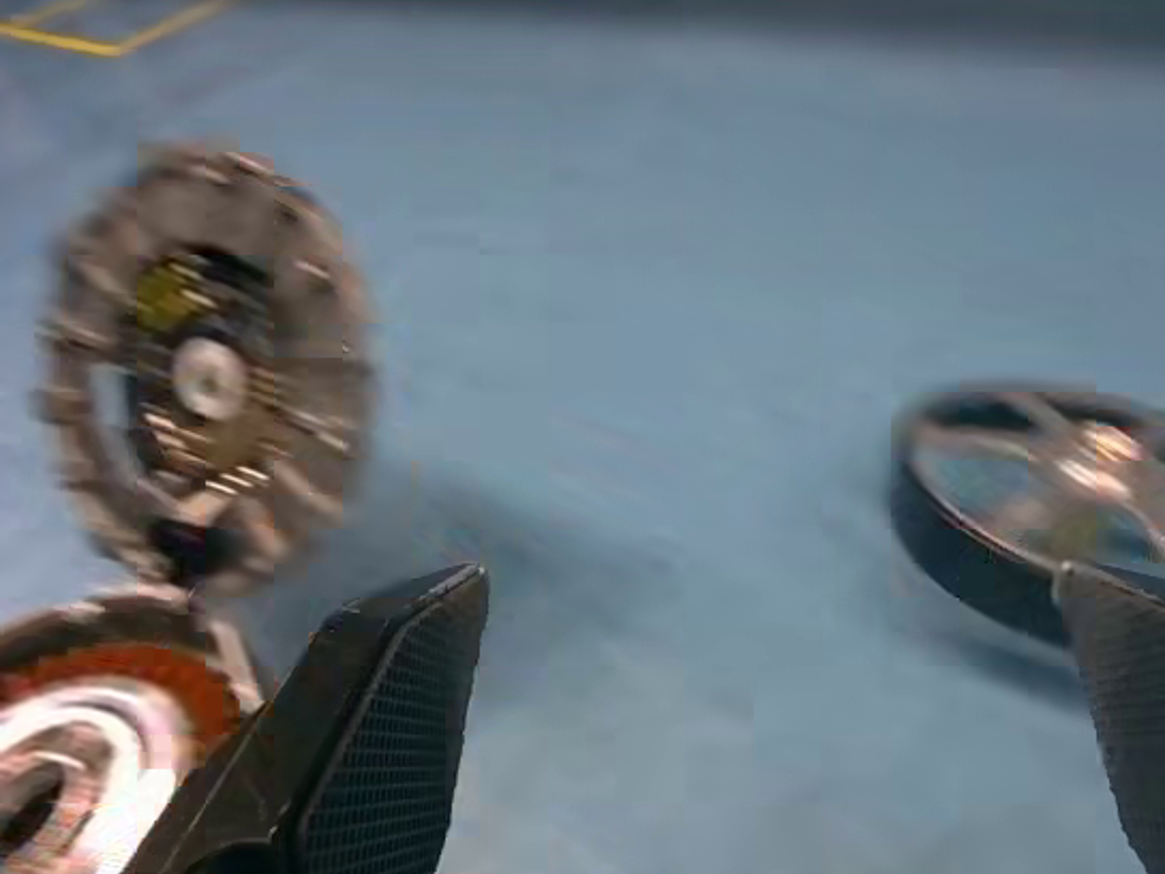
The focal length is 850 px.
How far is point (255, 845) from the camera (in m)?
0.056
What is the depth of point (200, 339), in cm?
18.3
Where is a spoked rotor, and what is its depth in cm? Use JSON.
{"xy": [1020, 478], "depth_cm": 20.7}
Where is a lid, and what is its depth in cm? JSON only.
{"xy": [206, 397], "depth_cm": 18.4}
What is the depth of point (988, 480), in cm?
20.8
